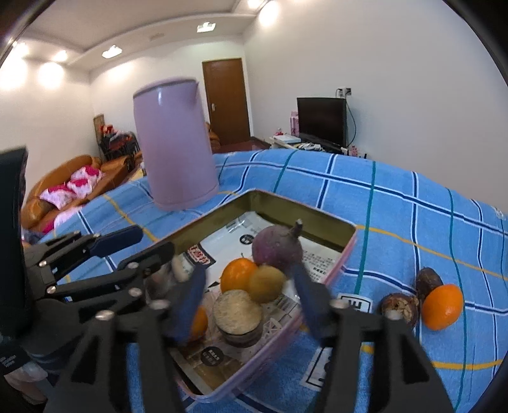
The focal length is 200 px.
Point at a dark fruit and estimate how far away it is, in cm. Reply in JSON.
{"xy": [276, 247], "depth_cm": 16.7}
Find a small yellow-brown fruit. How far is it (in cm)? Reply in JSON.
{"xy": [267, 281], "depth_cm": 12.6}
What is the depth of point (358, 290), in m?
0.158
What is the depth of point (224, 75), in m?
3.417
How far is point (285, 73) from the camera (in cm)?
213.6
